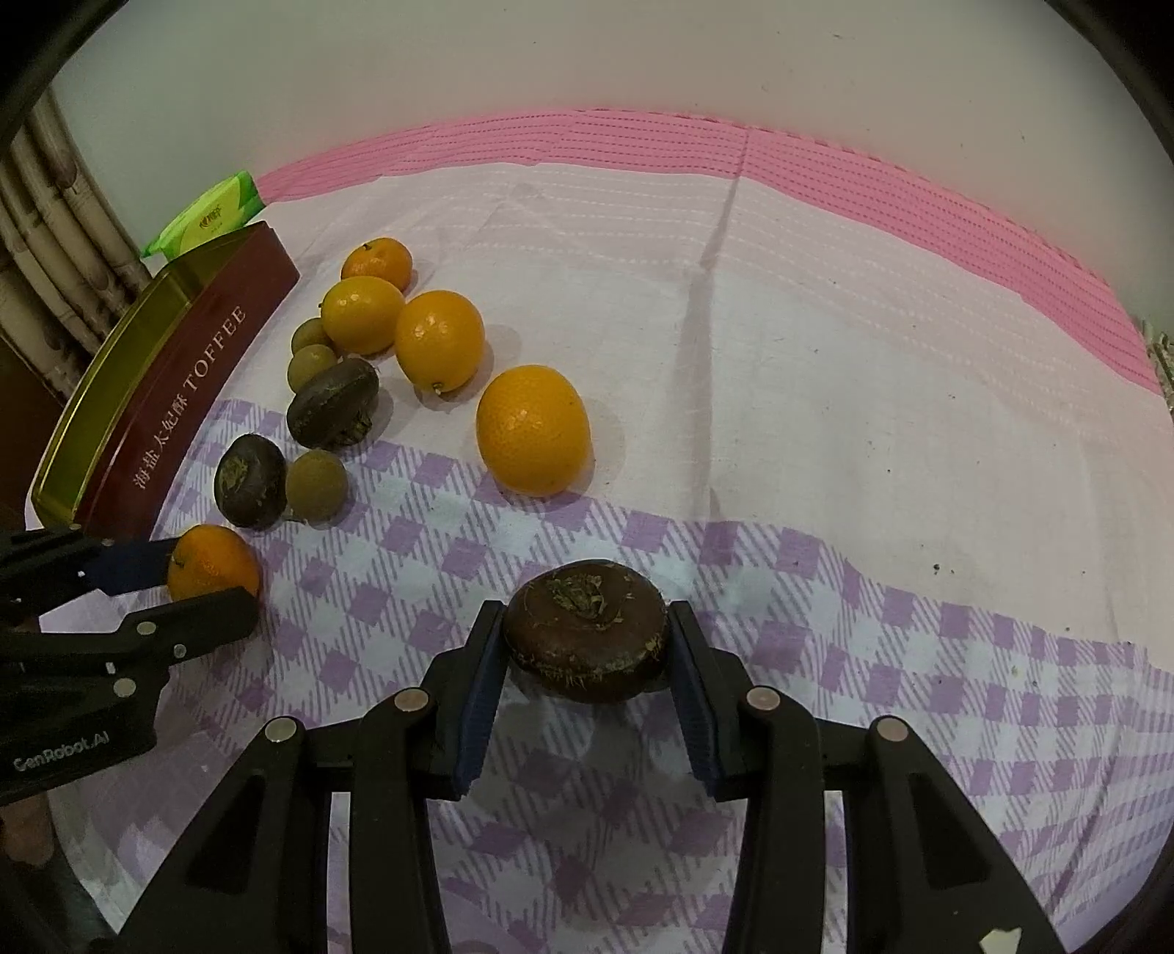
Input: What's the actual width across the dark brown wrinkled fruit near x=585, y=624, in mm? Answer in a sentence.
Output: The estimated width of the dark brown wrinkled fruit near x=585, y=624 is 38 millimetres.
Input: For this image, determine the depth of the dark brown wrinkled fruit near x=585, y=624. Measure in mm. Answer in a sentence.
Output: From where the picture was taken, the dark brown wrinkled fruit near x=585, y=624 is about 98 millimetres away.
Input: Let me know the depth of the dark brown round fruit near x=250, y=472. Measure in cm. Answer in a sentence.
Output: Along the camera's viewing axis, the dark brown round fruit near x=250, y=472 is 13.9 centimetres out.
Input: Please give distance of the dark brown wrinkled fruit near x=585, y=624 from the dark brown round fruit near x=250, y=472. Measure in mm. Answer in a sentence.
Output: distance from the dark brown wrinkled fruit near x=585, y=624 to the dark brown round fruit near x=250, y=472 is roughly 139 millimetres
